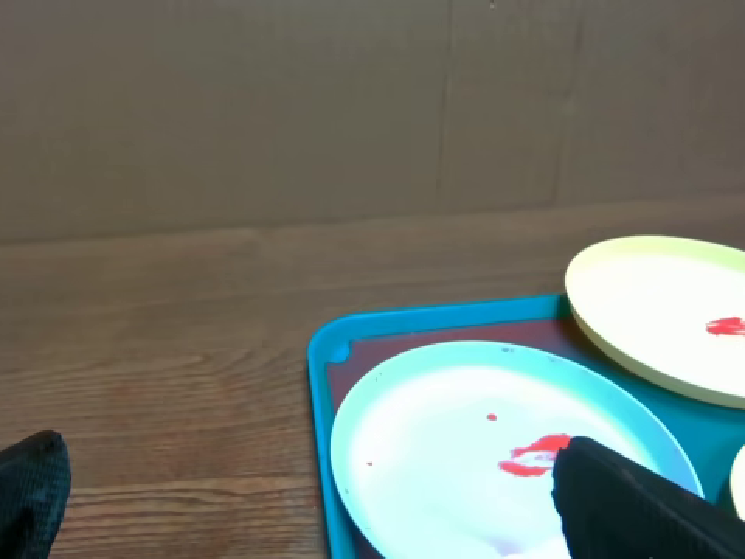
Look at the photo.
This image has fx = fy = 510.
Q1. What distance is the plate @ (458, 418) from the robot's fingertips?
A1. 0.25m

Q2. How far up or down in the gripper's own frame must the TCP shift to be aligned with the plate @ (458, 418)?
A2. 0.15m down

